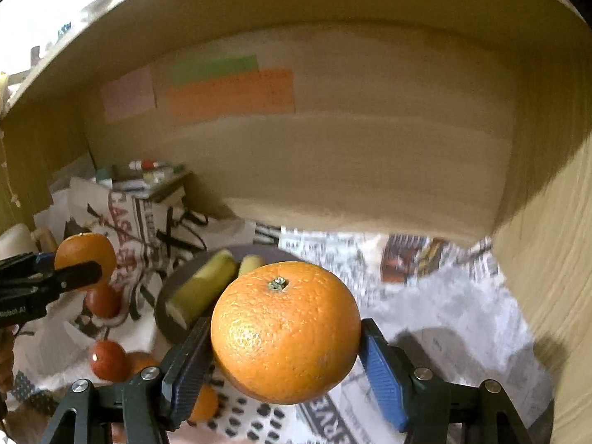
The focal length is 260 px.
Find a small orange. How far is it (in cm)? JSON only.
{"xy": [286, 324], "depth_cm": 8.3}
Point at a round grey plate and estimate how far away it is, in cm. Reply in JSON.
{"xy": [173, 332], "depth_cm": 24.0}
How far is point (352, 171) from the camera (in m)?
0.32
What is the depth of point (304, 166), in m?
0.34
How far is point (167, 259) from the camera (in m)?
0.37
